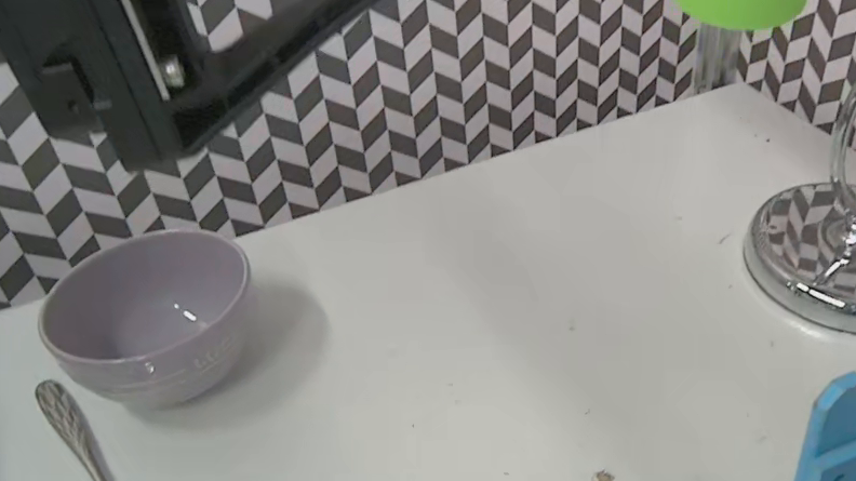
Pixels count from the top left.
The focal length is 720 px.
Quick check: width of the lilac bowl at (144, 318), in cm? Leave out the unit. 12
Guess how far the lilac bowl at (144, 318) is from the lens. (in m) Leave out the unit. 0.47
